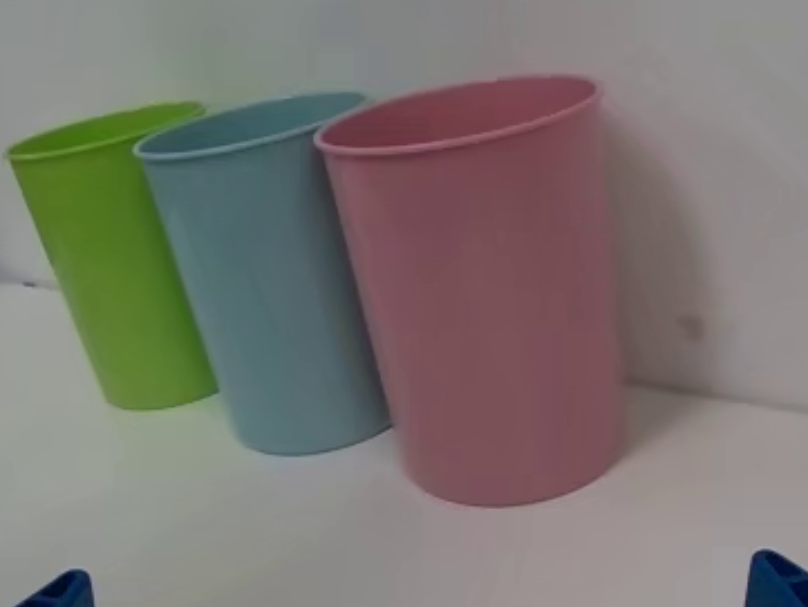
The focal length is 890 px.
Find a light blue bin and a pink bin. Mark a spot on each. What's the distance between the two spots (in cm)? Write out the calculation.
Light blue bin: at (271, 269), depth ≈ 55.8 cm
Pink bin: at (489, 283), depth ≈ 45.9 cm
Offset in the image plane ≈ 13.0 cm
Depth offset = 55.8 - 45.9 = 9.9 cm
Distance = √(offset in the image plane² + depth offset²) = √(13.0² + 9.9²) = 16.3 cm
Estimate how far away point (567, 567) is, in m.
0.47
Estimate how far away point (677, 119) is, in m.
0.52
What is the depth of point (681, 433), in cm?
55.7
